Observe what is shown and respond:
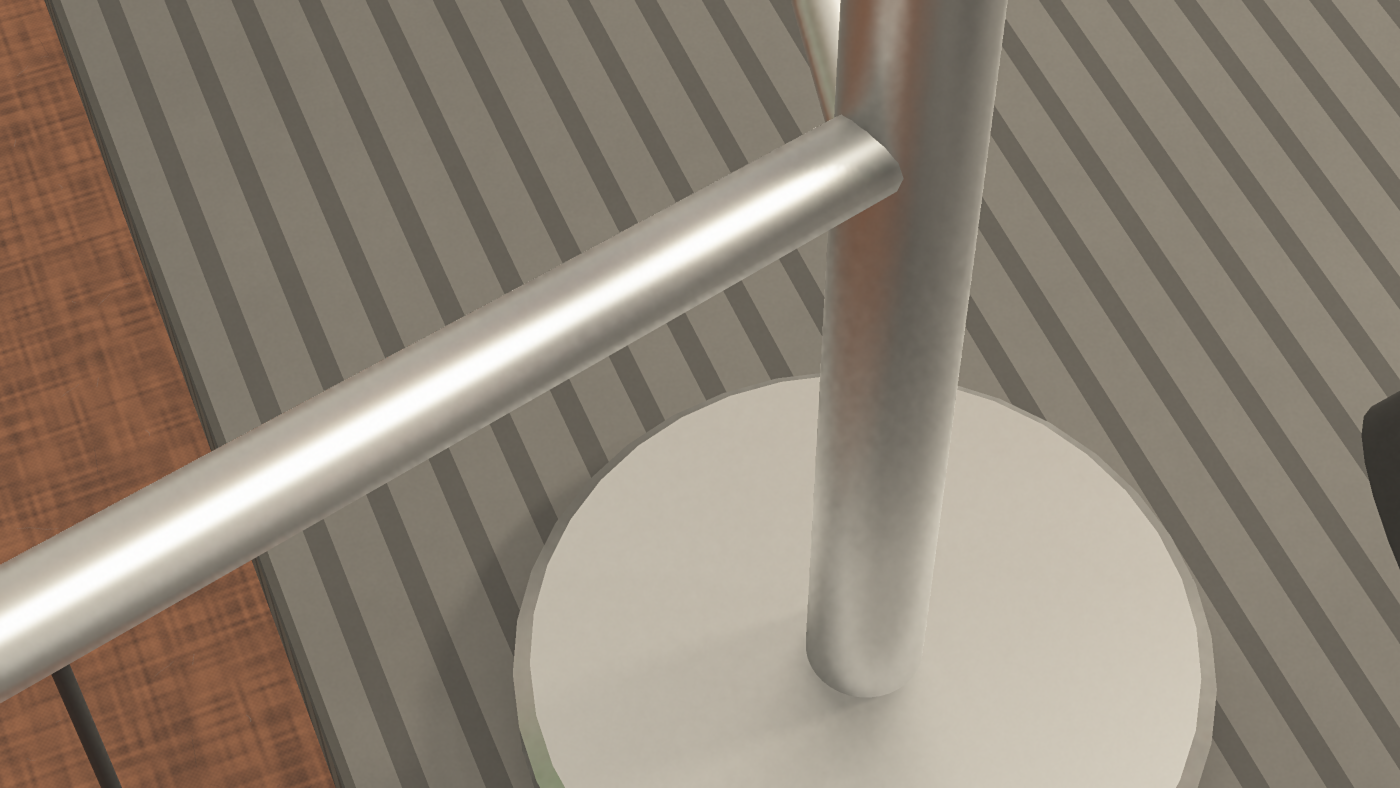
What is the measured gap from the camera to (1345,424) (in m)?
0.46

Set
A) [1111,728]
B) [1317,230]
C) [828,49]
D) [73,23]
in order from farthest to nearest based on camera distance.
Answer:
[73,23] → [1317,230] → [1111,728] → [828,49]

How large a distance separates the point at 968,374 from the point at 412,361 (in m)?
0.22

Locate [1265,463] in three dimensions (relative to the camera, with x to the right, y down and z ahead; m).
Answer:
(0.102, 0.013, 0.456)

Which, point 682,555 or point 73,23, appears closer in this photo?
point 682,555

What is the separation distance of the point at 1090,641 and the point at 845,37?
15.5 cm

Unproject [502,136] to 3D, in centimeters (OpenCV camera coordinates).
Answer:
(-3.9, -5.1, 50.3)

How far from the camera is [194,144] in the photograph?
0.50 meters

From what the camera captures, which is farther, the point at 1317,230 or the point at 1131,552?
the point at 1317,230

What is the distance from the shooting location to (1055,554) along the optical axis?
429 mm

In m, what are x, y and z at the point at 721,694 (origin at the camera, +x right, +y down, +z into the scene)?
(0.004, 0.049, 0.414)

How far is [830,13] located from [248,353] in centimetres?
16.6

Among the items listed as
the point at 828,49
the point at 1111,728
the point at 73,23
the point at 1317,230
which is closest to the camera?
the point at 828,49

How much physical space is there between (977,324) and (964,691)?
87mm

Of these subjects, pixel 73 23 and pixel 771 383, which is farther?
pixel 73 23

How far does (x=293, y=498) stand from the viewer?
0.836 ft

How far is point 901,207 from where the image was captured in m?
0.31

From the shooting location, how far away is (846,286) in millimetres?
330

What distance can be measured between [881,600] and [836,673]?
0.085 feet

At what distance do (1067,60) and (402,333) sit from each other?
0.483 feet

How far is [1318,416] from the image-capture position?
0.46 meters

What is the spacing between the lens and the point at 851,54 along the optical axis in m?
0.30

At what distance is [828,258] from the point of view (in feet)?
1.09
